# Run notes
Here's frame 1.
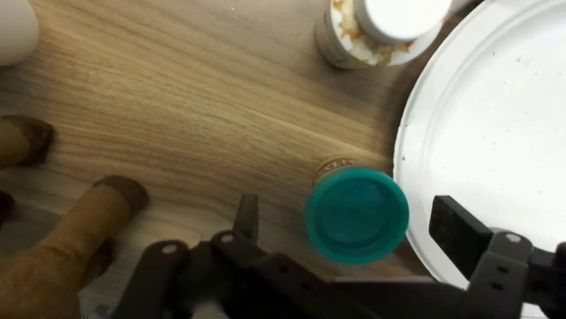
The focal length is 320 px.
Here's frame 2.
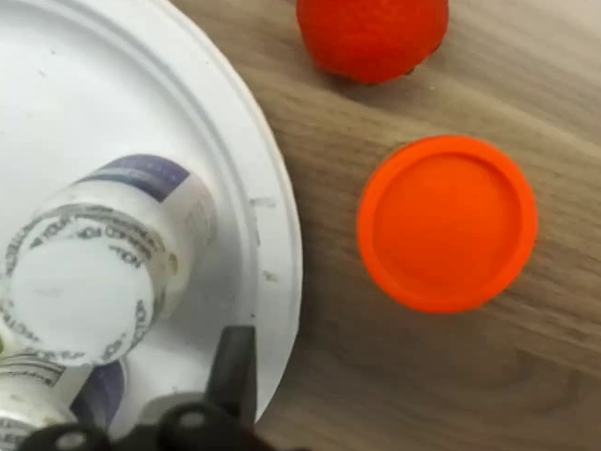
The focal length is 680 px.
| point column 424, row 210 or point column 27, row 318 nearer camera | point column 27, row 318 |
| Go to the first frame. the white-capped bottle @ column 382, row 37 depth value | 10 cm |
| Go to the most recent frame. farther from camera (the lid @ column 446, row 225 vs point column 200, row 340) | point column 200, row 340 |
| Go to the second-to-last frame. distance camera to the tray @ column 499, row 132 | 20 cm |
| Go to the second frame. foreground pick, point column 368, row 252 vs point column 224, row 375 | point column 224, row 375 |
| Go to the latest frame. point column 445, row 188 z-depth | 19 cm |
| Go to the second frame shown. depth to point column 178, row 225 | 19 cm |
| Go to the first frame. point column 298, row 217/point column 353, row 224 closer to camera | point column 353, row 224 |
